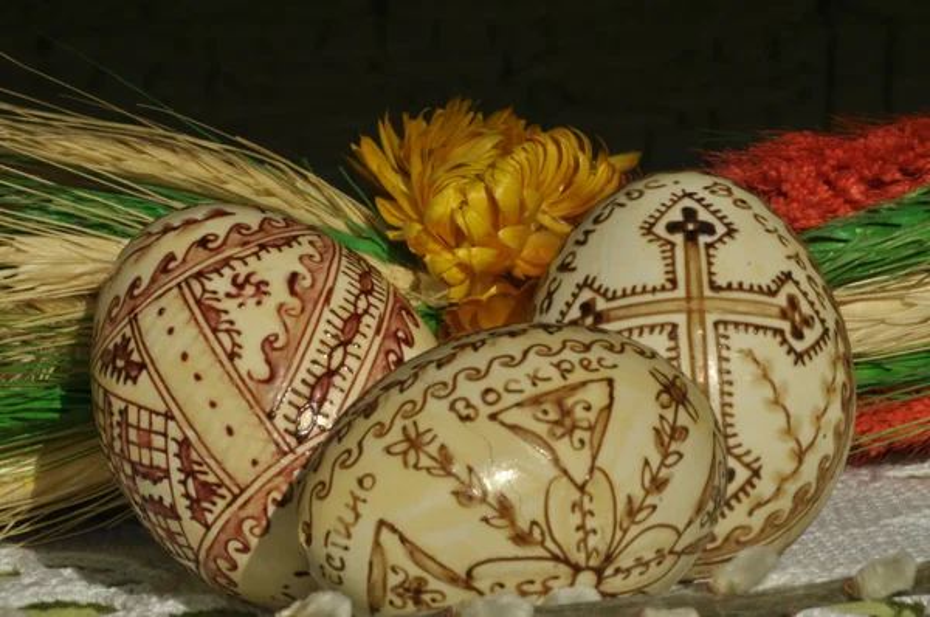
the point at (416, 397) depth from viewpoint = 12.3 inches
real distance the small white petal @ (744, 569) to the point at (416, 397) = 1.8 inches
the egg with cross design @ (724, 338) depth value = 13.2 inches
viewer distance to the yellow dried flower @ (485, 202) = 14.5 inches
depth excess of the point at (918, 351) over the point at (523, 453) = 3.6 inches
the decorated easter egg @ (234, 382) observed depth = 12.9 inches
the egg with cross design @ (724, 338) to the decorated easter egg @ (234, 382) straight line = 2.5 inches
